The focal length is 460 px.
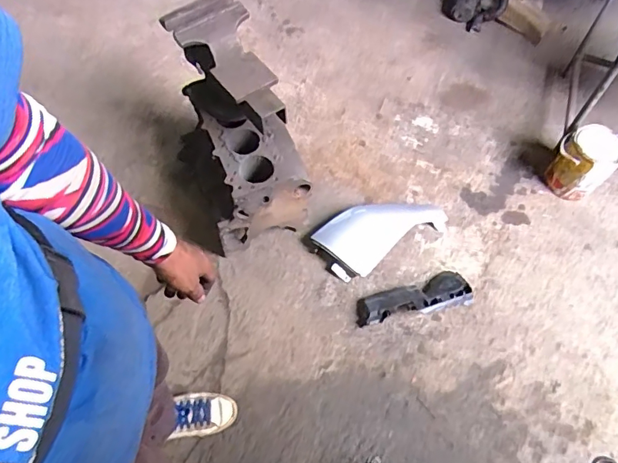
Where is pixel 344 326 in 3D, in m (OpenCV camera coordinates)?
(0.107, 0.286, 1.385)

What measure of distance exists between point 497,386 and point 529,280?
362 mm

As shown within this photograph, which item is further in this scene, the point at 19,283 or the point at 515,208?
the point at 515,208

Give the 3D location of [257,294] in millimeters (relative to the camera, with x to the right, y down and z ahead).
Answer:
(-163, 199, 1459)

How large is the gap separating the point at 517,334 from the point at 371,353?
0.44 metres

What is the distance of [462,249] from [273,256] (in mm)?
614

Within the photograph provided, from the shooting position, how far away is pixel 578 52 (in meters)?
1.88

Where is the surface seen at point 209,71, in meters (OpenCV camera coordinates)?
(-0.267, -0.428, 1.244)

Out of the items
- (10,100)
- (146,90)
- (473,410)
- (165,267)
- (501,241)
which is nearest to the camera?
(10,100)

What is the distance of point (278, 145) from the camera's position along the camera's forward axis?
1.35m

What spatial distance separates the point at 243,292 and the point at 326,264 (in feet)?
0.92

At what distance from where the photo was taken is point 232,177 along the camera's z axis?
1263 mm

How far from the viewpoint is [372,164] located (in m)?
1.68

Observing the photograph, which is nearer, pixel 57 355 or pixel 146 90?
pixel 57 355

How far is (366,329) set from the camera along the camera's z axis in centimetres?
137.4

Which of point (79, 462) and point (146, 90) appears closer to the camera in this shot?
point (79, 462)

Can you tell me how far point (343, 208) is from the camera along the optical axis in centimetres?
155.0

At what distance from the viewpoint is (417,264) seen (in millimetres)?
1477

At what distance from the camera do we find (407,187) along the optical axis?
1646 millimetres

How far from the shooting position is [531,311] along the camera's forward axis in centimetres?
141.4

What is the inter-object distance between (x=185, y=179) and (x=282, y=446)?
946 mm

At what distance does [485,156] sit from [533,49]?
67.6cm

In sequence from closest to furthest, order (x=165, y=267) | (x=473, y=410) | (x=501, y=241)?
1. (x=165, y=267)
2. (x=473, y=410)
3. (x=501, y=241)
